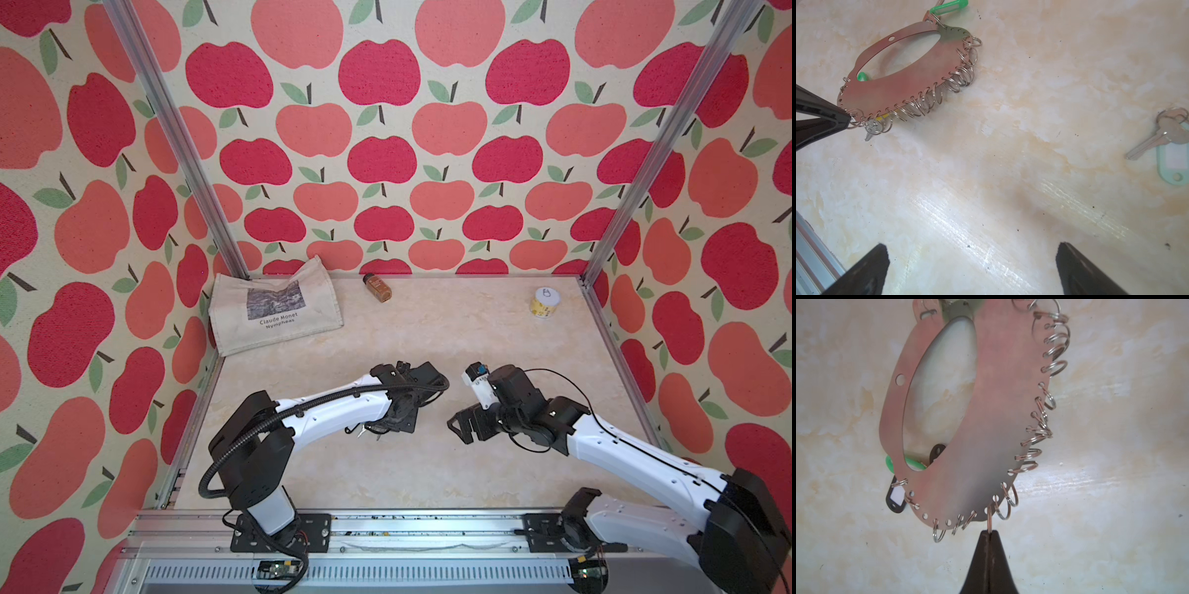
how much to nudge the hand left or right for the keys located at [1172, 134]
Use inches. 6.6 right
What forward advance puts the fingertips level with the keys located at [1172, 134]? Use inches. Digits only. 2.9
wrist camera vertical offset from the tool axis to the keys located at [1172, 134]
Use inches. 1.3 up
